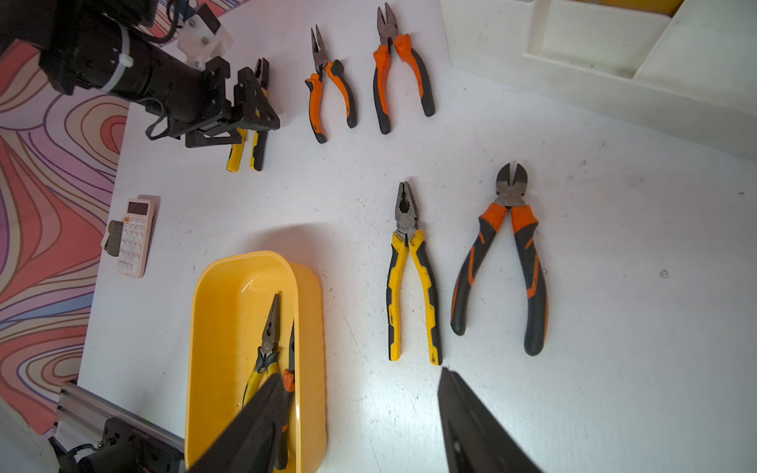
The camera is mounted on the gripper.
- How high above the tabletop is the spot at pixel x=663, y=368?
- It's 0.0 centimetres up.
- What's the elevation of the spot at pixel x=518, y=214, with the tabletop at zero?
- It's 1.8 centimetres up.
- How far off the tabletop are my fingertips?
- The tips are 19.1 centimetres up.
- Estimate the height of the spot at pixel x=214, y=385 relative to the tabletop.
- It's 2.9 centimetres up.
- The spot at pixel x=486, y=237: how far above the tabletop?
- It's 1.8 centimetres up.
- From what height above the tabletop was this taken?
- The camera is at 28.6 centimetres.
